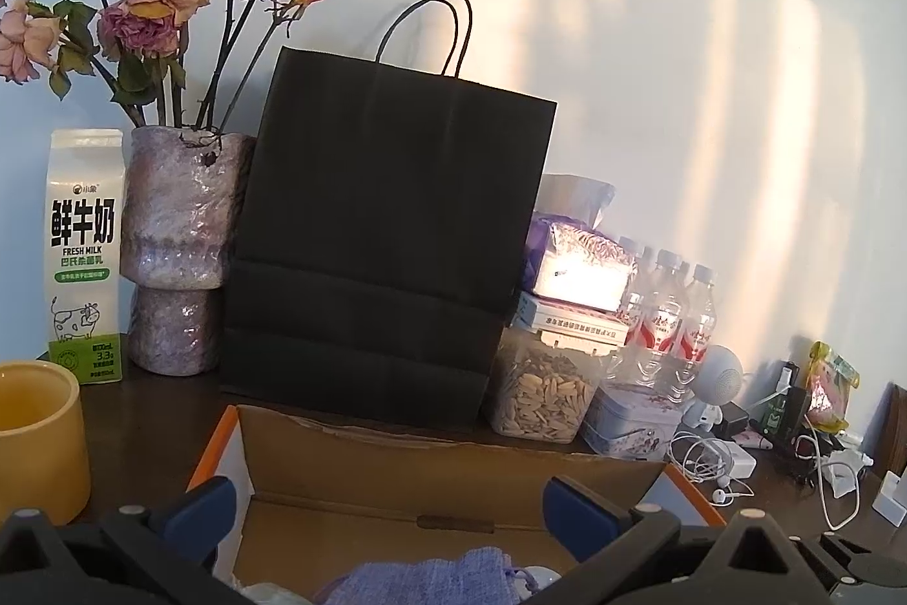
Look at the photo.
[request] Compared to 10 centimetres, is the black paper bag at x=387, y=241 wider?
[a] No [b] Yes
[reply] b
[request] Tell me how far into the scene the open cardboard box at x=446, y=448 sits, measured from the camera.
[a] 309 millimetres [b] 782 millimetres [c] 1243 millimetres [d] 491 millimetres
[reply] a
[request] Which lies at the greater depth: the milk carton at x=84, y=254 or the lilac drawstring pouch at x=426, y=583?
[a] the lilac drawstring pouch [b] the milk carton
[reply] b
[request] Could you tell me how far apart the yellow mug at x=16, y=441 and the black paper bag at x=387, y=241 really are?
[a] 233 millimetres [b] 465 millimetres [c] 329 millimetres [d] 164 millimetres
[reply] c
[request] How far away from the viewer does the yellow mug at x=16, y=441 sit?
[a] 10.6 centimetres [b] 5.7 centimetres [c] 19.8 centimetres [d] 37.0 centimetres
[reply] c
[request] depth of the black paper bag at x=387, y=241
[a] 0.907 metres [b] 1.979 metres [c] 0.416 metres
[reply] c
